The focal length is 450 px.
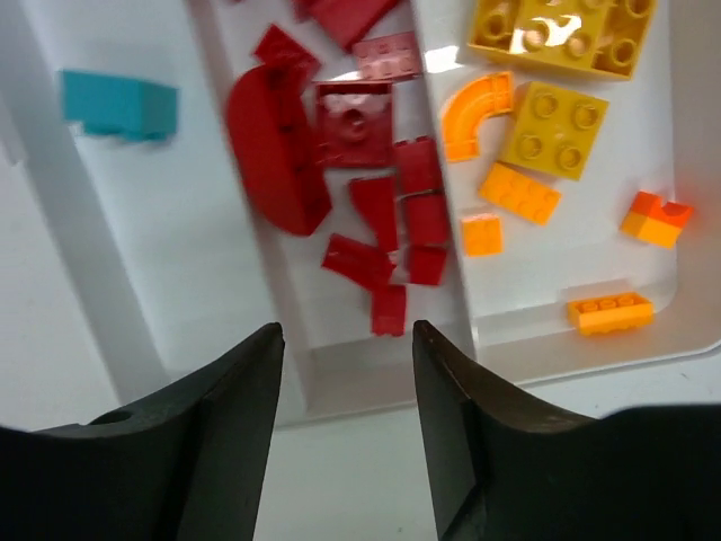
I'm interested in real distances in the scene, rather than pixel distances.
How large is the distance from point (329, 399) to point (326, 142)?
114 mm

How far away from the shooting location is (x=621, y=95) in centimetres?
18.3

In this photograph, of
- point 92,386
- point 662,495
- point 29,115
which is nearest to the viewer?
point 662,495

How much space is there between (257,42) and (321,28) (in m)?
0.028

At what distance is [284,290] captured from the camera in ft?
0.717

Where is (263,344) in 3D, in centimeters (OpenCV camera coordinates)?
(-2.7, 1.9, 12.0)

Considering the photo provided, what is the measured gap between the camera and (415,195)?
0.190 meters

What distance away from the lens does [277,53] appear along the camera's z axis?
0.178m

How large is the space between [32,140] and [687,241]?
0.278 metres

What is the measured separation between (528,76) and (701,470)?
18.1cm

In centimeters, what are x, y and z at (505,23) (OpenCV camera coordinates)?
(5.2, -9.1, 16.0)

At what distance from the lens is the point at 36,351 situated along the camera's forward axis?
25.0 cm

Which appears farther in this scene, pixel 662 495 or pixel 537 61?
pixel 537 61

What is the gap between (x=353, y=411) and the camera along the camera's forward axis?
195mm

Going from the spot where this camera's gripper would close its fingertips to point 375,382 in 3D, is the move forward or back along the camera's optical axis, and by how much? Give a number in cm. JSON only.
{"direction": "forward", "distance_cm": 6.3}

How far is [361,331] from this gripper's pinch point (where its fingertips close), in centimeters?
7.5

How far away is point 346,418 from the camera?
0.196 metres

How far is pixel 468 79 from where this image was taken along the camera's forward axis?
0.607ft

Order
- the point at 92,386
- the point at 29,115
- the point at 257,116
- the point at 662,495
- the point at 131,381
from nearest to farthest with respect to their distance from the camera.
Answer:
the point at 662,495, the point at 257,116, the point at 29,115, the point at 131,381, the point at 92,386

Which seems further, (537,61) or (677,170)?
(677,170)

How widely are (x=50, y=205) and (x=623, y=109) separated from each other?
241 mm

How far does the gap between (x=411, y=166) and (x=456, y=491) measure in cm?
13.5

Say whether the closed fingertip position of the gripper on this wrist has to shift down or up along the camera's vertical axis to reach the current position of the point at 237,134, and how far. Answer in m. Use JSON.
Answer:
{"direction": "up", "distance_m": 0.070}

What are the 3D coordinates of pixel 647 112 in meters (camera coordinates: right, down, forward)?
(0.119, -0.068, 0.184)

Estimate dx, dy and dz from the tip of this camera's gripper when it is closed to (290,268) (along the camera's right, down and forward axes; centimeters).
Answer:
(-3.0, -2.2, 6.6)

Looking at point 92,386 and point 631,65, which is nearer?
point 631,65

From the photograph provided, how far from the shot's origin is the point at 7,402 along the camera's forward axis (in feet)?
0.864
